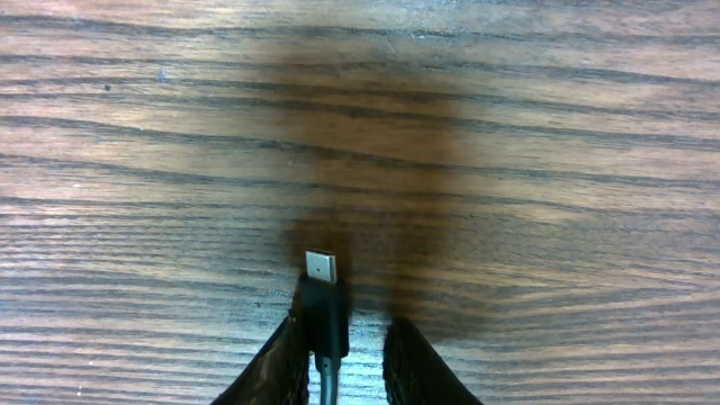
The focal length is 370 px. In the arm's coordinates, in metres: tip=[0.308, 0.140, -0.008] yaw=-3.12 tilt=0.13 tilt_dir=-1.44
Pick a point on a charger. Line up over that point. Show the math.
Charger: pixel (324, 304)
Going straight down, the gripper lands at: (355, 334)
Gap right in the image ≈ -0.007 m
Gap up in the image ≈ 0.012 m
Image right, in the arm's axes = (cos(yaw), sin(yaw)) = (cos(-3.12), sin(-3.12)) = (-1.000, -0.022)
Image up, in the arm's axes = (-sin(yaw), cos(yaw)) = (0.022, -1.000)
Move = gap right × image right + gap up × image up = -0.007 × (-1.000, -0.022) + 0.012 × (0.022, -1.000) = (0.007, -0.012) m
New position = tip + move = (0.308, 0.140) + (0.007, -0.012) = (0.315, 0.128) m
Distance to move = √(0.007² + (-0.012)²) = 0.014 m
Lined up already (within 0.02 m)? 0.014 < 0.02, so yes
